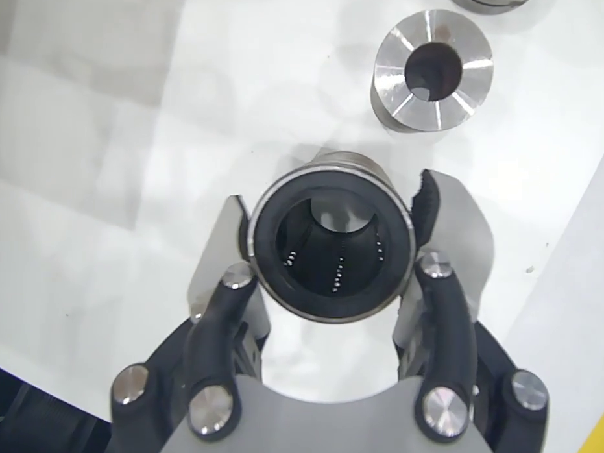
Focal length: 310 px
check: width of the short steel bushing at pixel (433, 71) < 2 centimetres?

no

